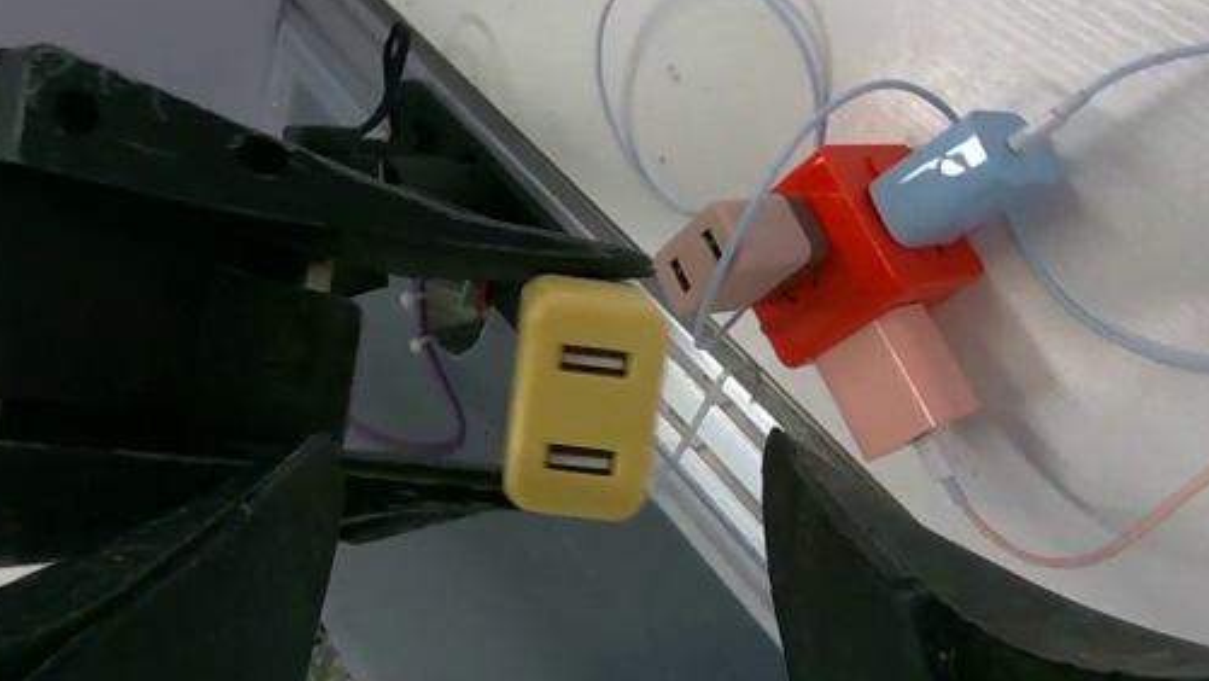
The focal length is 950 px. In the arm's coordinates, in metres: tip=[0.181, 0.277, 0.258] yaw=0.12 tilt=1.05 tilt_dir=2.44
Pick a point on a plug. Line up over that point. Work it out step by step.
Plug: pixel (582, 399)
Spot straight below the gripper: (1160, 299)
Error right in the image ≈ -0.017 m
Error up in the image ≈ 0.002 m
Image right, in the arm's axes = (cos(yaw), sin(yaw)) = (cos(0.12), sin(0.12)) = (0.993, 0.120)
Image up, in the arm's axes = (-sin(yaw), cos(yaw)) = (-0.120, 0.993)
Move = error right × image right + error up × image up = -0.017 × (0.993, 0.120) + 0.002 × (-0.120, 0.993) = (-0.017, 0.000) m
New position = tip + move = (0.181, 0.277) + (-0.017, 0.000) = (0.164, 0.277) m
Length of the move = √((-0.017)² + 0.000²) = 0.017 m
Lined up already (within 0.02 m)? 0.017 < 0.02, so yes
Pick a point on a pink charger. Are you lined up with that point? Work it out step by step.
Pink charger: pixel (901, 399)
Spot straight below the gripper: (1160, 299)
Error right in the image ≈ -0.059 m
Error up in the image ≈ -0.035 m
Image right, in the arm's axes = (cos(yaw), sin(yaw)) = (cos(0.12), sin(0.12)) = (0.993, 0.120)
Image up, in the arm's axes = (-sin(yaw), cos(yaw)) = (-0.120, 0.993)
Move = error right × image right + error up × image up = -0.059 × (0.993, 0.120) + (-0.035) × (-0.120, 0.993) = (-0.054, -0.042) m
New position = tip + move = (0.181, 0.277) + (-0.054, -0.042) = (0.127, 0.235) m
Length of the move = √((-0.054)² + (-0.042)²) = 0.068 m
Lined up (within 0.02 m)? 0.068 ≥ 0.02, so no
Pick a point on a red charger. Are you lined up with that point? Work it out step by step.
Red charger: pixel (853, 254)
Spot straight below the gripper: (1160, 299)
Error right in the image ≈ -0.074 m
Error up in the image ≈ 0.013 m
Image right, in the arm's axes = (cos(yaw), sin(yaw)) = (cos(0.12), sin(0.12)) = (0.993, 0.120)
Image up, in the arm's axes = (-sin(yaw), cos(yaw)) = (-0.120, 0.993)
Move = error right × image right + error up × image up = -0.074 × (0.993, 0.120) + 0.013 × (-0.120, 0.993) = (-0.075, 0.004) m
New position = tip + move = (0.181, 0.277) + (-0.075, 0.004) = (0.106, 0.281) m
Length of the move = √((-0.075)² + 0.004²) = 0.075 m
Lined up (within 0.02 m)? 0.075 ≥ 0.02, so no
